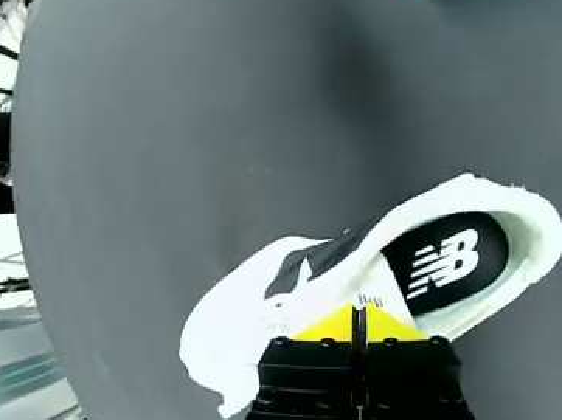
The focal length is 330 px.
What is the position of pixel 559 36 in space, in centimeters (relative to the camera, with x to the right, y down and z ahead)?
(25.9, -17.0, 19.4)

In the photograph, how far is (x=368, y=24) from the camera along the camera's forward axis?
25.5cm

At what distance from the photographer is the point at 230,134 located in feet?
0.961

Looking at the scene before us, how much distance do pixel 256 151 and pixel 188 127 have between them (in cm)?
8.1

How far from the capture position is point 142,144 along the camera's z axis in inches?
12.88

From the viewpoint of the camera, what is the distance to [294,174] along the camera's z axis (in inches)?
10.74

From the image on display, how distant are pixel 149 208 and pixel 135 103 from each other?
12.1 cm

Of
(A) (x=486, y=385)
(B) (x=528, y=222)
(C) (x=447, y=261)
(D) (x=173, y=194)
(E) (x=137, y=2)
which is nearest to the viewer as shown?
(B) (x=528, y=222)

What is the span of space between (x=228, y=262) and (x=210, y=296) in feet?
0.145

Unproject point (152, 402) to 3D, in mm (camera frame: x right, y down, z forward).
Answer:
(-168, 228, 324)

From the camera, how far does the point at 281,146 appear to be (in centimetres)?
27.7

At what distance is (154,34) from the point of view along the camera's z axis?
13.18 inches

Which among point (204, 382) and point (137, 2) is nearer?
point (204, 382)

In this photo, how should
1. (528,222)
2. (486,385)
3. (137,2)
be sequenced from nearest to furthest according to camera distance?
(528,222)
(486,385)
(137,2)

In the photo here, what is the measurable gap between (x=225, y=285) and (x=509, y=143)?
25.9 cm

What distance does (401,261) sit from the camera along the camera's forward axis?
20.8 cm

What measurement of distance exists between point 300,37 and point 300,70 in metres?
0.035

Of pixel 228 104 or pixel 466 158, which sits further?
pixel 228 104

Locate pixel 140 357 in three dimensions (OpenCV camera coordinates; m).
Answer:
(-0.171, 0.167, 0.327)

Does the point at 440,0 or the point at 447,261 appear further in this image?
the point at 440,0

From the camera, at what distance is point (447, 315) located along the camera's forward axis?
0.595 ft

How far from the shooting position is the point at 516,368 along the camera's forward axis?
0.688 ft

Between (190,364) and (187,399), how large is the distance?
104 mm
